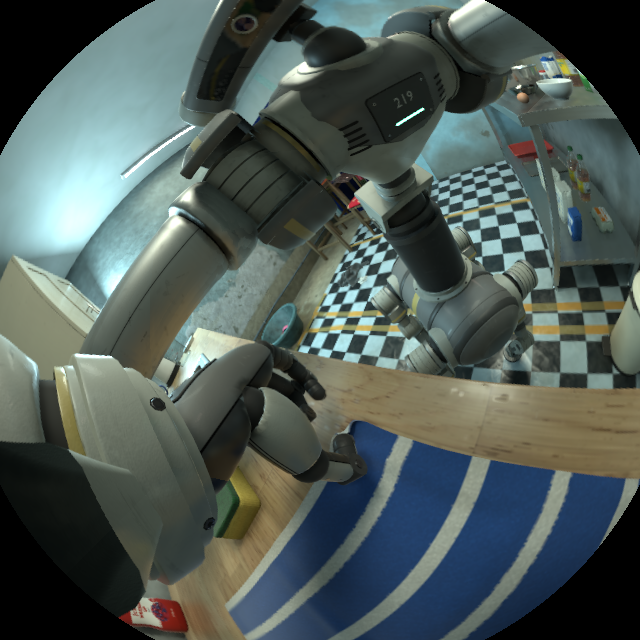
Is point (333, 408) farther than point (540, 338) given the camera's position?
No

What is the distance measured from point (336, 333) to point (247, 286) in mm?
1255

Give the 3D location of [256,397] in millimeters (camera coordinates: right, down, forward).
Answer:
(-23, 28, 72)

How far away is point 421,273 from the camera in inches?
19.62

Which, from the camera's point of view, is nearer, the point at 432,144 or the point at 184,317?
the point at 184,317

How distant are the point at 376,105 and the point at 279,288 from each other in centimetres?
257.5

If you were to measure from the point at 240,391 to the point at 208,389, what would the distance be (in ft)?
0.038

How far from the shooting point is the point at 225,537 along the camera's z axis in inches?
4.73

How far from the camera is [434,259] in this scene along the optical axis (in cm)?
44.6

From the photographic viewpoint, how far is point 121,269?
149.9cm

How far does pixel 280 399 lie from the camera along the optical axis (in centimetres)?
7.6

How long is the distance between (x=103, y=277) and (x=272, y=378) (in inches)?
99.23

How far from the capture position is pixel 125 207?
56.58 inches

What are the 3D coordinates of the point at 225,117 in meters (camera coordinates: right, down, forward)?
(-0.083, -0.178, 0.118)

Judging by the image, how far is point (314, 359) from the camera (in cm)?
22.7

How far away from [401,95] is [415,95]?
2.1 centimetres

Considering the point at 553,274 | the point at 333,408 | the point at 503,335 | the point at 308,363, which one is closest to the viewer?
the point at 333,408

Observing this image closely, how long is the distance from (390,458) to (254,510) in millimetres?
147

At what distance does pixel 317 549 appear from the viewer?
0.092 metres

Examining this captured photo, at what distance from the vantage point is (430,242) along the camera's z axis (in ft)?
1.367

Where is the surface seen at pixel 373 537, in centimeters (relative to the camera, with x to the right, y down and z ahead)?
(3.2, 13.1, 8.0)

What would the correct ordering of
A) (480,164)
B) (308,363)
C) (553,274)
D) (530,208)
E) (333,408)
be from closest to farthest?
(333,408) < (308,363) < (553,274) < (530,208) < (480,164)

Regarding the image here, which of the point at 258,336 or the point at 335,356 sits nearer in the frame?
the point at 335,356
